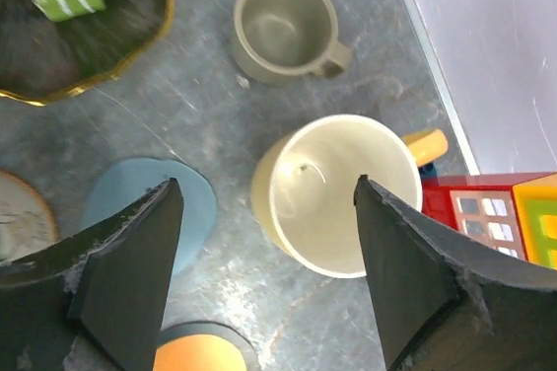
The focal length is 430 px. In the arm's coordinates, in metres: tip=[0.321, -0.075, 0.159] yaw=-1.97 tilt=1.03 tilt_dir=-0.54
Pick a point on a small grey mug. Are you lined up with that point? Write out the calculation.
Small grey mug: at (288, 45)
Spot straight below the gripper: (218, 191)
Gap right in the image ≈ 0.048 m
Gap up in the image ≈ 0.106 m
Image right, in the arm's axes = (cos(yaw), sin(yaw)) = (cos(-1.97), sin(-1.97)) = (-0.389, -0.921)
Image up, in the arm's axes = (-sin(yaw), cos(yaw)) = (0.921, -0.389)
Move = gap right × image right + gap up × image up = 0.048 × (-0.389, -0.921) + 0.106 × (0.921, -0.389) = (0.079, -0.085) m
Goal = tip + move = (0.321, -0.075) + (0.079, -0.085) = (0.400, -0.160) m
Length of the move = √(0.079² + (-0.085)²) = 0.116 m
Lined up (within 0.02 m)? 0.116 ≥ 0.02, so no
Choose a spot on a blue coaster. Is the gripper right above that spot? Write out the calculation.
Blue coaster: at (137, 174)
Spot straight below the gripper: (218, 191)
Gap right in the image ≈ -0.055 m
Gap up in the image ≈ 0.012 m
Image right, in the arm's axes = (cos(yaw), sin(yaw)) = (cos(-1.97), sin(-1.97)) = (-0.389, -0.921)
Image up, in the arm's axes = (-sin(yaw), cos(yaw)) = (0.921, -0.389)
Move = gap right × image right + gap up × image up = -0.055 × (-0.389, -0.921) + 0.012 × (0.921, -0.389) = (0.032, 0.046) m
Goal = tip + move = (0.321, -0.075) + (0.032, 0.046) = (0.353, -0.029) m
Length of the move = √(0.032² + 0.046²) = 0.056 m
Lined up (within 0.02 m)? 0.056 ≥ 0.02, so no
